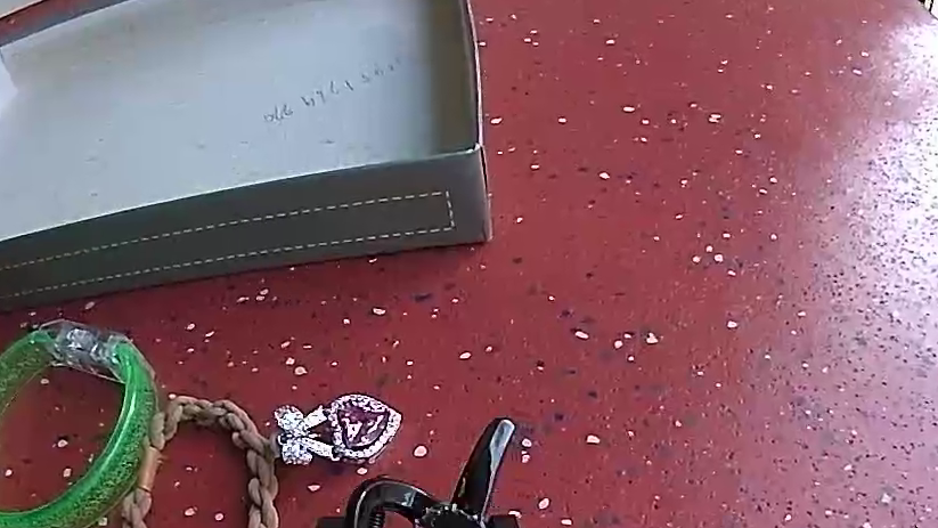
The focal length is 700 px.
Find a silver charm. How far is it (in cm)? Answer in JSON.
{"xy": [358, 421], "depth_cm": 17.8}
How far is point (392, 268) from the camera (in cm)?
21.7
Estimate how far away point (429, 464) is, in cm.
17.6
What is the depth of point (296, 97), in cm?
27.9
